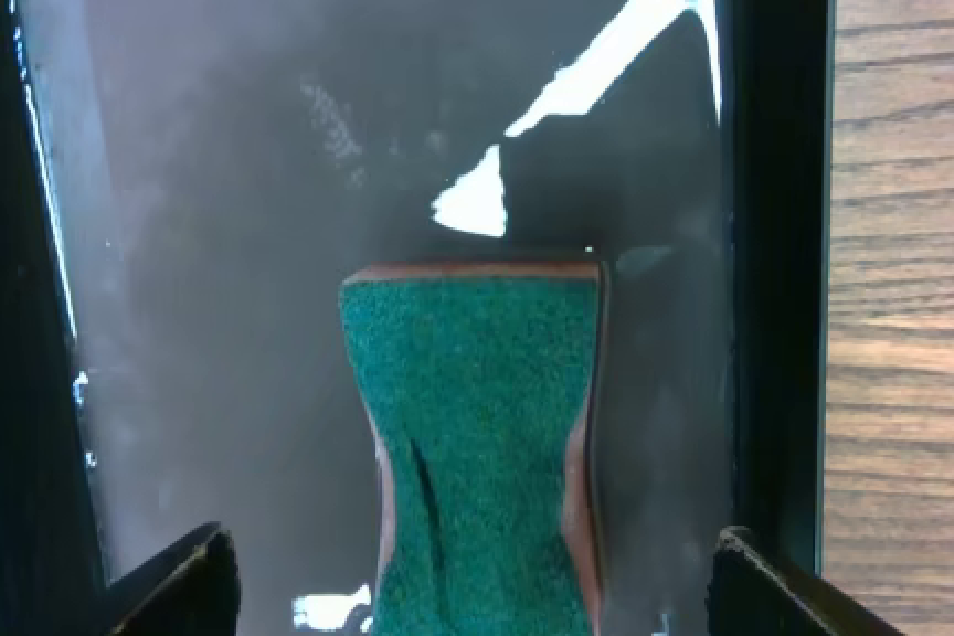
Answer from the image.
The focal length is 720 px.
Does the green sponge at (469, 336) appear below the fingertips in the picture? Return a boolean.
False
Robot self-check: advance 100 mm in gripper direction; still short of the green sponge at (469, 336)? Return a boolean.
False
